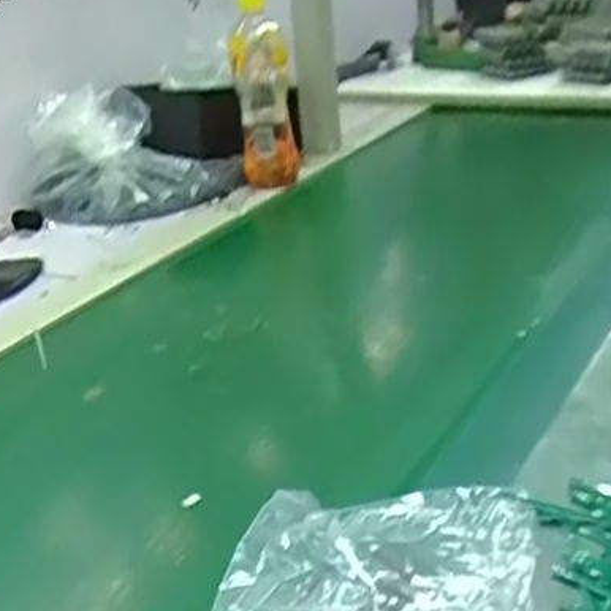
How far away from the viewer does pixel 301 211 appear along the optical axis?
3.993ft

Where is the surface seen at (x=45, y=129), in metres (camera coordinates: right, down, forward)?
(-0.310, -0.210, 1.147)

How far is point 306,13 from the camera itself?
1.234 metres

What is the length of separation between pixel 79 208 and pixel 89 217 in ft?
0.064

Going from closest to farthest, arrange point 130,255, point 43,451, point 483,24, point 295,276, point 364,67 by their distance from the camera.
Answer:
point 43,451 < point 130,255 < point 295,276 < point 483,24 < point 364,67

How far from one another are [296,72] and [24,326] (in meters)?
0.594

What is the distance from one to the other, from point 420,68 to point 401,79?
0.061 metres

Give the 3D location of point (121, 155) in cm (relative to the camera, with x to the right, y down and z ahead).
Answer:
(-21.8, -17.6, 113.5)

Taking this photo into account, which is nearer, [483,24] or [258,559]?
[258,559]

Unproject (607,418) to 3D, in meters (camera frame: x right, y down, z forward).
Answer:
(0.195, 0.073, 0.618)

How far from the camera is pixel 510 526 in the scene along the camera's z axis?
0.515 m

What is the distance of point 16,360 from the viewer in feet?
2.546

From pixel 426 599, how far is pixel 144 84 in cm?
96.7

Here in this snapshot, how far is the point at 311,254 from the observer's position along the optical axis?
1256 mm

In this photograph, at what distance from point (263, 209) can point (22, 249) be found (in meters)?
0.289

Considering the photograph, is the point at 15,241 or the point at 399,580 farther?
the point at 15,241

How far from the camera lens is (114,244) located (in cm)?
103.2

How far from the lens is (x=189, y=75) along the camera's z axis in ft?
4.164

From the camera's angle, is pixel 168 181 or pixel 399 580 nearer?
pixel 399 580

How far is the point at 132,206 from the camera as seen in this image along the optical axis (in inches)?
43.01

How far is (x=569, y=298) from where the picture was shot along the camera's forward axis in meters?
0.765

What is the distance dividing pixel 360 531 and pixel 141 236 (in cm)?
61.1

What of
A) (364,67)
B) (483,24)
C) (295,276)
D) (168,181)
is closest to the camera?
(168,181)
